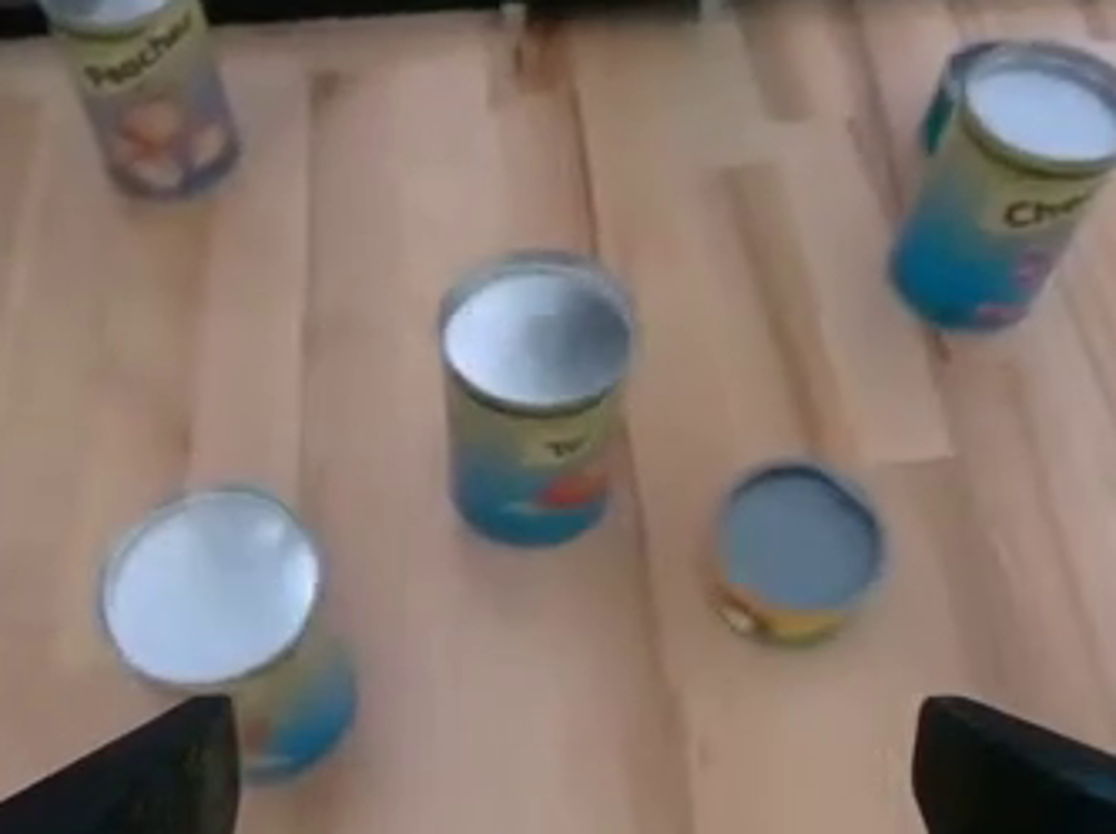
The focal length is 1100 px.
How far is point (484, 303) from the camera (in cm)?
37.9
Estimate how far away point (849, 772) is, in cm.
39.3
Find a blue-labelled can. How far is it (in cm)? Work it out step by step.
Pixel: (1040, 139)
Edges: (937, 152), (1078, 223)
Span in the image = √((1078 - 937)² + (223 - 152)²) = 158 px
Physical span ≈ 6.1 cm
Depth = focal length · physical span / span in the image = 1100 · 6.1 / 158 = 42.5 cm
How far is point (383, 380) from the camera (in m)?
0.480
